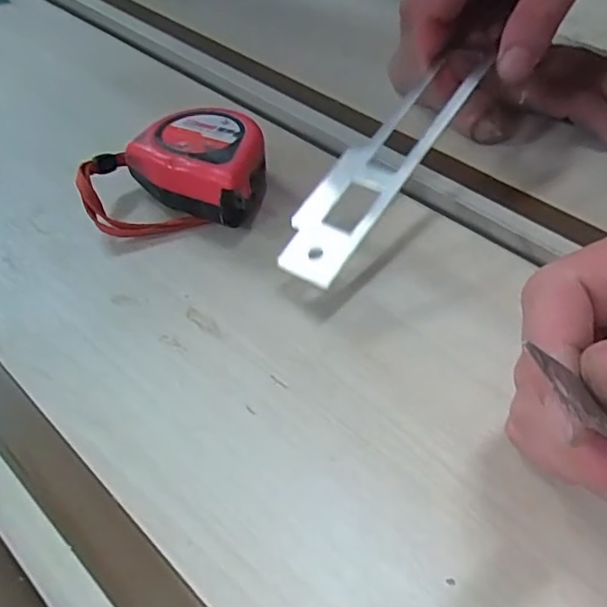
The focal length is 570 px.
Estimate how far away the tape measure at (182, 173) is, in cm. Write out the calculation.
Opposite edges: (75, 182), (266, 162)
True size ≈ 10.3 cm
Apparent size = sqrt((266 - 75)^2 + (182 - 162)^2) = 192 px
Depth = focal length * true size / apparent size = 570 * 10.3 / 192 = 30.6 cm
